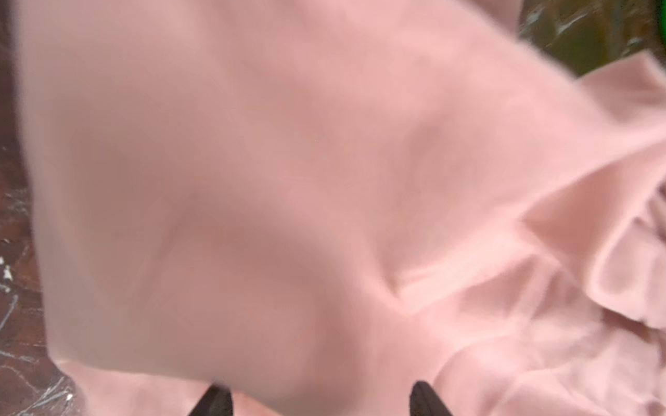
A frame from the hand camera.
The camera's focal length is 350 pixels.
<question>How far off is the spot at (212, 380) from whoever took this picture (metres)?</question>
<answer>About 0.146 metres</answer>
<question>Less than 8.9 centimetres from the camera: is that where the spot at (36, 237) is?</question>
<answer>No</answer>
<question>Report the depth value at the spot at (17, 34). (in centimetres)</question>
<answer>About 13.4 centimetres</answer>
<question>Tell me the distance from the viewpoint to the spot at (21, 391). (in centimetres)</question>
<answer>About 14.4 centimetres</answer>
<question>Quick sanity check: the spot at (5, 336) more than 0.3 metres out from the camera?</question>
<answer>No</answer>
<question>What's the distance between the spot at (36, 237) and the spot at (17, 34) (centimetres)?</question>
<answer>About 7.6 centimetres</answer>
